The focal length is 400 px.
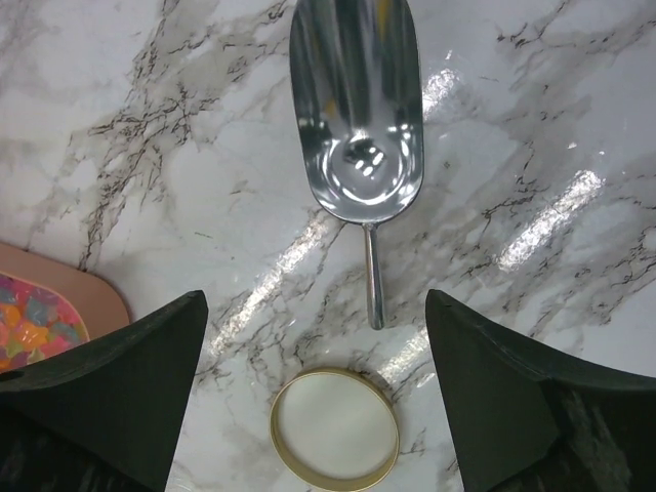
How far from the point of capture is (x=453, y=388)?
116 mm

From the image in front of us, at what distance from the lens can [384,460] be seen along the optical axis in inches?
10.31

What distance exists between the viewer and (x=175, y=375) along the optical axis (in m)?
0.119

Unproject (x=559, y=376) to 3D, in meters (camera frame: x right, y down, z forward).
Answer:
(0.040, 0.022, 0.070)

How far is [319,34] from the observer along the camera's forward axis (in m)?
0.214

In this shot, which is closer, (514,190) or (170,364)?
(170,364)

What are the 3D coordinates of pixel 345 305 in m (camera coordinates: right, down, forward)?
(0.009, 0.036, 0.251)

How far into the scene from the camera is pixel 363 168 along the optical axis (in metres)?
0.229

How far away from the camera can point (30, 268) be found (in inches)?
10.62

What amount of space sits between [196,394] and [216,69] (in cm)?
22.0

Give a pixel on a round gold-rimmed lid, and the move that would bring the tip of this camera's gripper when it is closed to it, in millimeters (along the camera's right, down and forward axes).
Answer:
(334, 427), offset (9, 100, 117)

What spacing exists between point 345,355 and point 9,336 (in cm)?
24.9

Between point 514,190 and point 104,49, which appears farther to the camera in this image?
point 104,49

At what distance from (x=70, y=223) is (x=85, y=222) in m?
0.014

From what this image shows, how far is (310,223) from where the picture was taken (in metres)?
0.248

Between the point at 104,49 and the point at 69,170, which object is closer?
the point at 104,49

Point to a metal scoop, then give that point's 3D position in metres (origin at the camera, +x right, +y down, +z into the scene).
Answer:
(357,114), at (0.014, -0.073, 0.220)

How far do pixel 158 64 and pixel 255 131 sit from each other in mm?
78

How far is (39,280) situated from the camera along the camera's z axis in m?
0.259
